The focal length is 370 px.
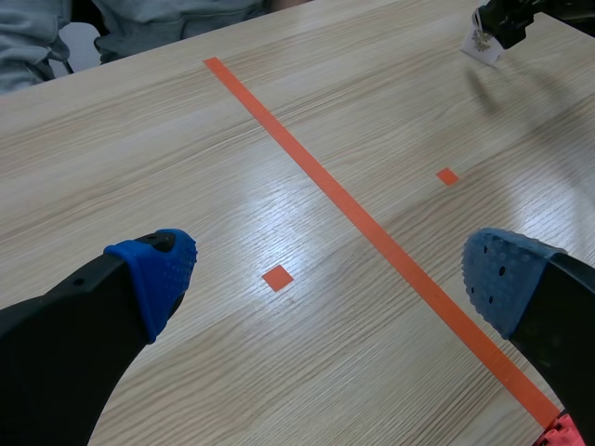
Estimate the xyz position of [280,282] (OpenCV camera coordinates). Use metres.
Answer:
(-0.017, 0.045, 0.318)

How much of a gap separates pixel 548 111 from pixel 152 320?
0.535 m

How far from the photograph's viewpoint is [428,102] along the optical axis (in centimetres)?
45.6

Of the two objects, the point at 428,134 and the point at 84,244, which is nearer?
the point at 84,244

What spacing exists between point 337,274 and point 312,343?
0.214 feet

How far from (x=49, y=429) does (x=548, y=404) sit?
325mm

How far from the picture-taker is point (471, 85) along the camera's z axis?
48.0 cm

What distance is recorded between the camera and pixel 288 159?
396 mm

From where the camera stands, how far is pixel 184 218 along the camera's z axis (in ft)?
1.146

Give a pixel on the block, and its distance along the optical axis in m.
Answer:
(482, 42), 0.496 m

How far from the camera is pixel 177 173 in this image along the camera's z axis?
14.92 inches

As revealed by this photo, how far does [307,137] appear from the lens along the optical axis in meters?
0.415

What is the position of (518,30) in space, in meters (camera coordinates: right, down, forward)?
(0.264, -0.243, 0.438)

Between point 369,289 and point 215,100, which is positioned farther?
point 215,100

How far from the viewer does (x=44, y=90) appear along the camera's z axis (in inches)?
17.30

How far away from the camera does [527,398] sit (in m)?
0.274

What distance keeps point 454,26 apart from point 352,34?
163mm

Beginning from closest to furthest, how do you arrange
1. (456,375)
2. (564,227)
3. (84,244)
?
(456,375) < (84,244) < (564,227)
